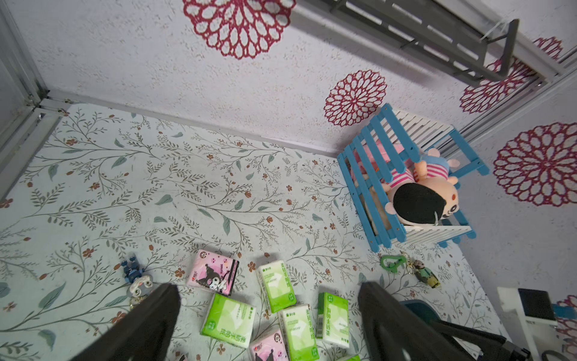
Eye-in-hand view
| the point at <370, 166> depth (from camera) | 558 millimeters. |
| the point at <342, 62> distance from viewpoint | 486 millimeters. |
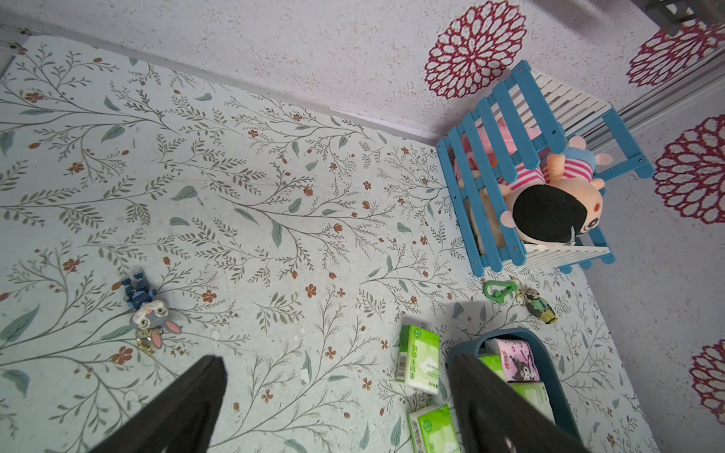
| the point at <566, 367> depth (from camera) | 499 millimeters. |
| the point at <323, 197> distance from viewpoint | 428 millimeters. |
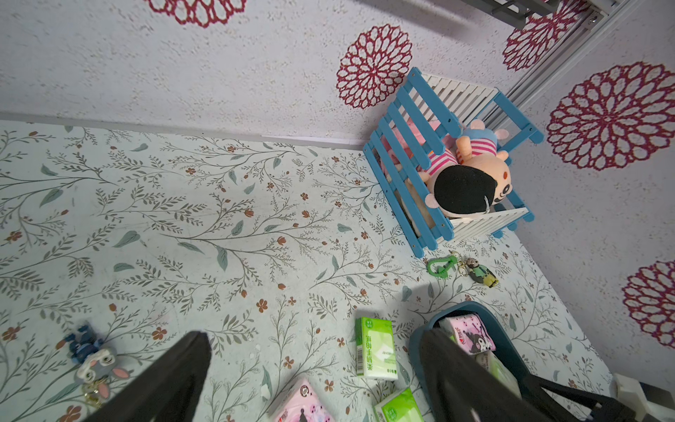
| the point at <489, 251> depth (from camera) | 594 millimeters. |
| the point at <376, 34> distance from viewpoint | 458 millimeters. |
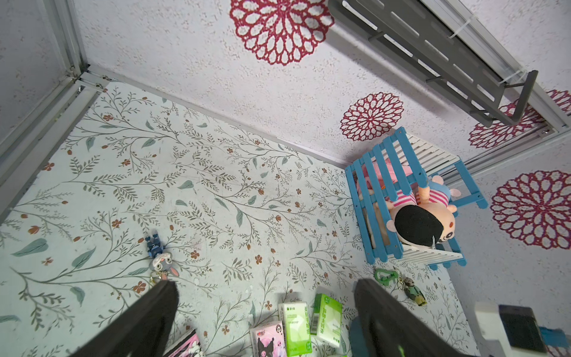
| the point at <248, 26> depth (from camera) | 416 millimeters. |
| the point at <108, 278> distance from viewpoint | 301 millimeters. |
